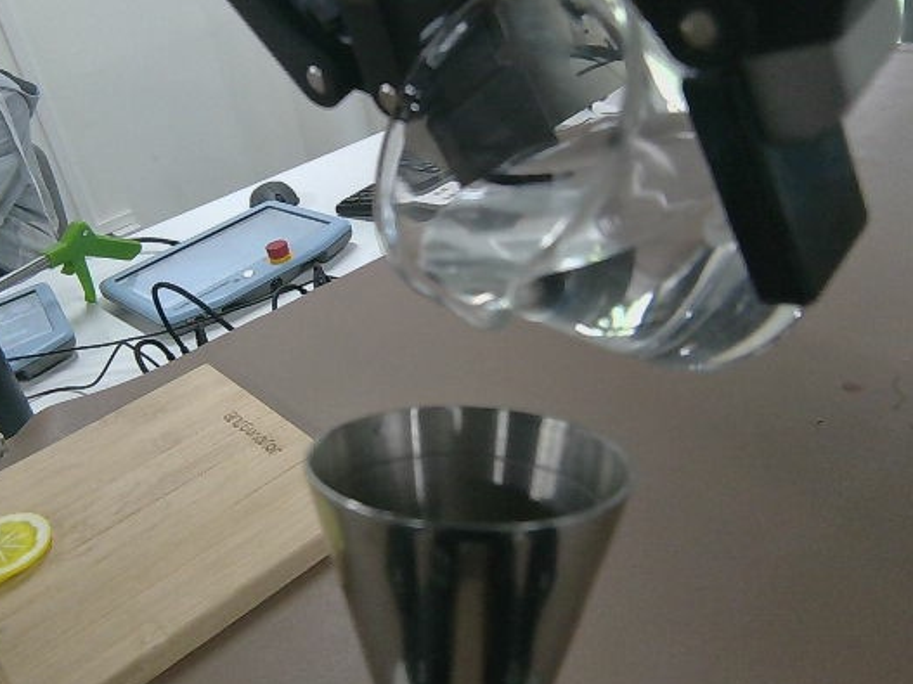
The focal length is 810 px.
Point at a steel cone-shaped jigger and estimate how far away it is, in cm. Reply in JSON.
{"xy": [466, 548], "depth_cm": 9.6}
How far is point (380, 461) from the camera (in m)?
0.134
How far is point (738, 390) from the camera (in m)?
0.501
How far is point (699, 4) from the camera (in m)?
0.091
